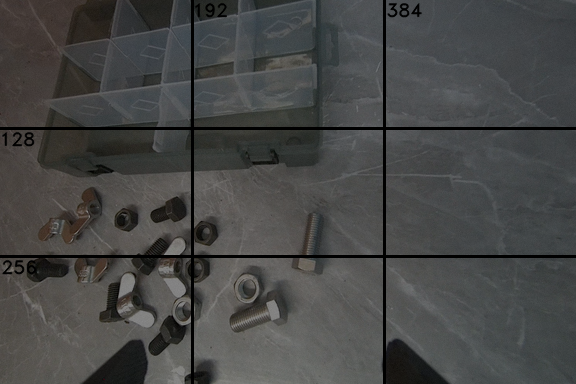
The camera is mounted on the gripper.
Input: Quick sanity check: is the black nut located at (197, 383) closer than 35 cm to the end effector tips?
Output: yes
